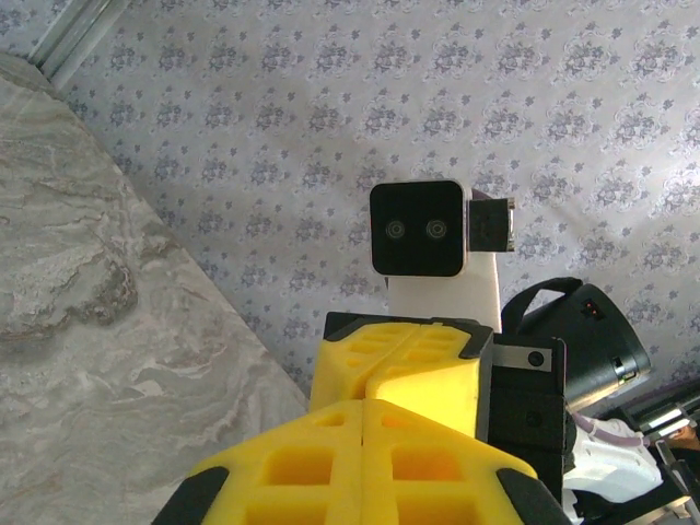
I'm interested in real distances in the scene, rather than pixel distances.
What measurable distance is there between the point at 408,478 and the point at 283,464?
0.021m

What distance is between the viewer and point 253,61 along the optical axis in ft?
2.147

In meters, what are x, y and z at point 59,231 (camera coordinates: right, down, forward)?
(-0.348, -0.037, 0.499)

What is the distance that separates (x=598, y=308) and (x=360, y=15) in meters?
0.554

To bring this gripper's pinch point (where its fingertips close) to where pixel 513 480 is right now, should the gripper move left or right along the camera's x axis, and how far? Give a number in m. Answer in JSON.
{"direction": "right", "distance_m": 0.021}

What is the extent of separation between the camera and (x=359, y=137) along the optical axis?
0.649 meters

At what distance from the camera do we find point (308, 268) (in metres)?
0.712

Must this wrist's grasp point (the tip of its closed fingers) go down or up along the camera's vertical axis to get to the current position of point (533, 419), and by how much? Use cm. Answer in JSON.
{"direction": "down", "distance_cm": 2.4}

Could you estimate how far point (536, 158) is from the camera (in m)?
0.609

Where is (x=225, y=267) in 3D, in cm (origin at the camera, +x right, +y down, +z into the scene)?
(-22.3, 0.7, 74.0)

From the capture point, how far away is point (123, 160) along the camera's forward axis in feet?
2.403

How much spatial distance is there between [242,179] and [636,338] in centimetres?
61.0

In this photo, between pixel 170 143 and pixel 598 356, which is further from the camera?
pixel 170 143

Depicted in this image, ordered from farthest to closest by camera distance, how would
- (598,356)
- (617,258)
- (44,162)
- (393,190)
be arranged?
1. (617,258)
2. (44,162)
3. (598,356)
4. (393,190)

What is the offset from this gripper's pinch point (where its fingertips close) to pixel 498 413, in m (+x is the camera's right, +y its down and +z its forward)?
(0.054, 0.024, 0.073)

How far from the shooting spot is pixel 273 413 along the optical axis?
1.995ft

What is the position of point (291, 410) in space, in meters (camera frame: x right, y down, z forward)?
(-0.096, 0.222, 0.644)

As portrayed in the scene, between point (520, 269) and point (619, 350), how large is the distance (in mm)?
448

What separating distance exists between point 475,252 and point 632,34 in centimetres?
56.5

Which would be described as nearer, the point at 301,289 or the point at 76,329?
the point at 76,329

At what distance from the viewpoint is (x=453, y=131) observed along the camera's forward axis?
62.2cm

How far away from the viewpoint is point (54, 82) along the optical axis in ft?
2.343

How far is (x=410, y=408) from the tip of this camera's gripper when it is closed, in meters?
0.018

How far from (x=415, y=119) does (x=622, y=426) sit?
46.1cm

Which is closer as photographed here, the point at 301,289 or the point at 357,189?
the point at 357,189

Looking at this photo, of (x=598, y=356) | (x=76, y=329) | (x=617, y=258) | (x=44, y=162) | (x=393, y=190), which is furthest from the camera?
(x=617, y=258)

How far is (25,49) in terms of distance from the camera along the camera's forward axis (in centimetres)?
66.2
